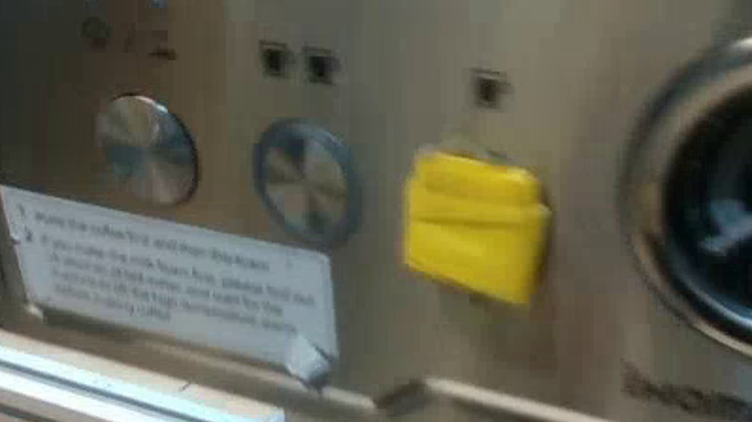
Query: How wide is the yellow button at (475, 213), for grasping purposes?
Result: 2.2 centimeters
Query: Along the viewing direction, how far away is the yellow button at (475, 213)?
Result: 17.4 centimeters
